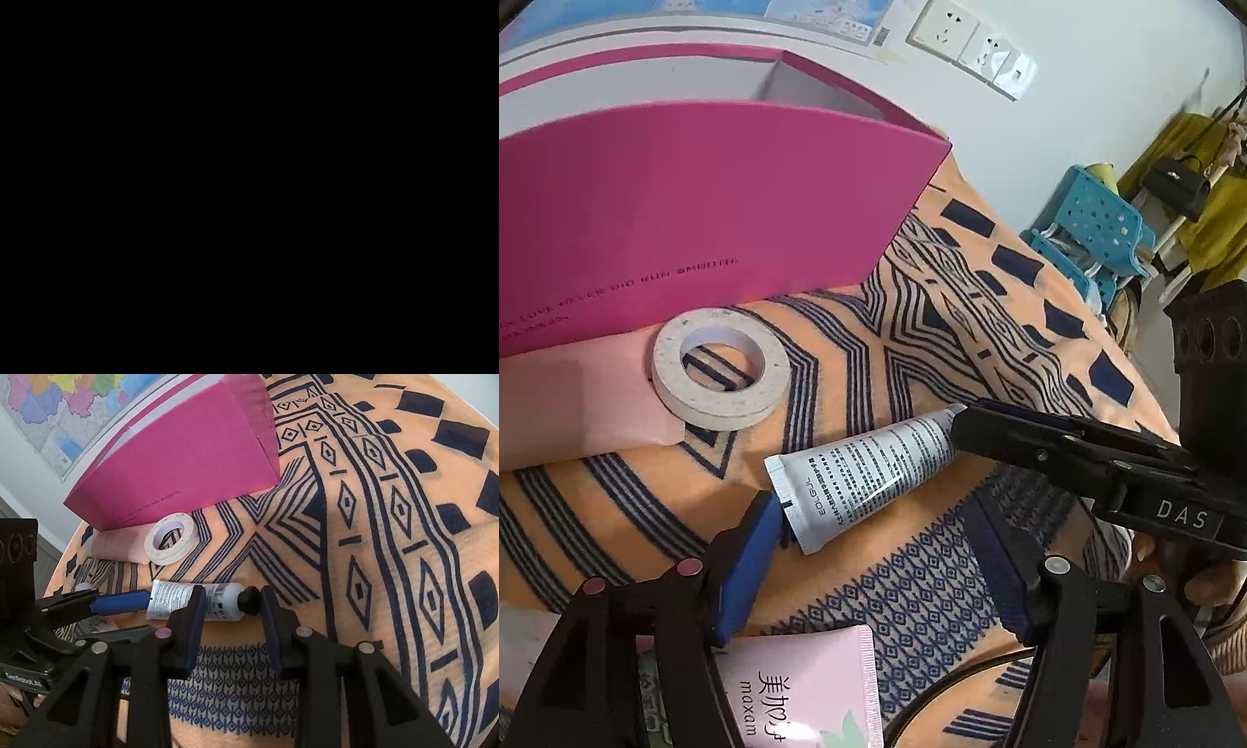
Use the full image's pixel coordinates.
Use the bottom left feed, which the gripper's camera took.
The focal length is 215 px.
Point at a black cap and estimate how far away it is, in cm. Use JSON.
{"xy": [249, 597], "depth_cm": 11.4}
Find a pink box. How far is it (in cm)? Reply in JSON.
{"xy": [185, 460], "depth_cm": 17.3}
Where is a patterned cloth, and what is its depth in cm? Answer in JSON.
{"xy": [397, 515], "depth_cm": 10.8}
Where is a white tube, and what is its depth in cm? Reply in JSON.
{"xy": [226, 602], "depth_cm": 11.8}
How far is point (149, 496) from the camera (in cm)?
21.6
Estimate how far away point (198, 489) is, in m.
0.203
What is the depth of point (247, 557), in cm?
15.4
